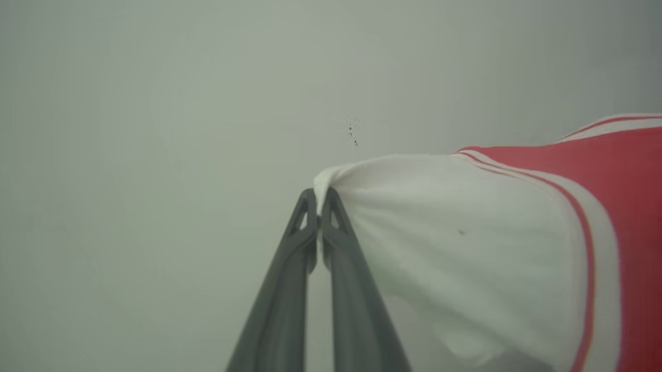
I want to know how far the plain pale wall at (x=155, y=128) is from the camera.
43.3 cm
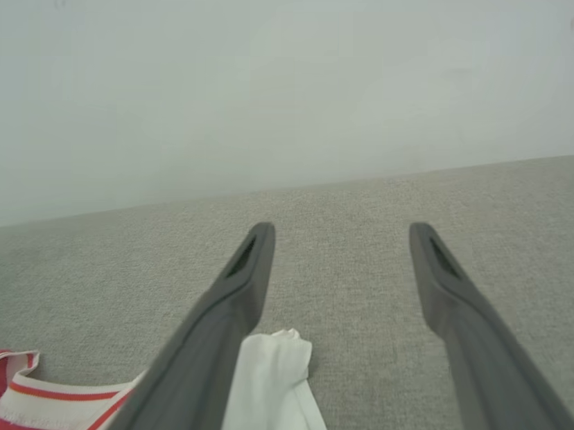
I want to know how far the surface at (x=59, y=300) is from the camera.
29.9 cm
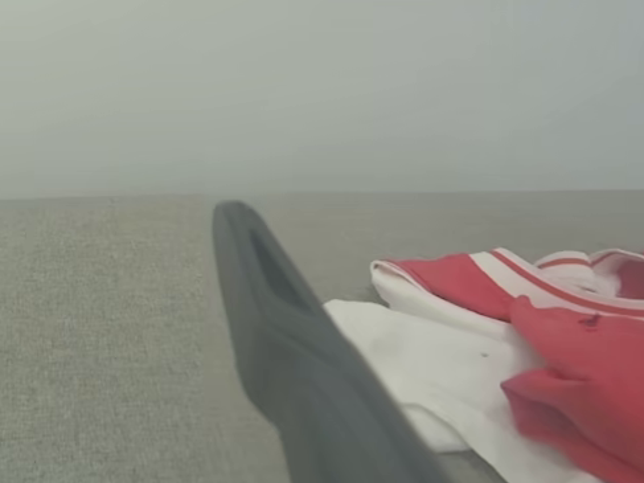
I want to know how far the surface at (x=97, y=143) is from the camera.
59.5 cm
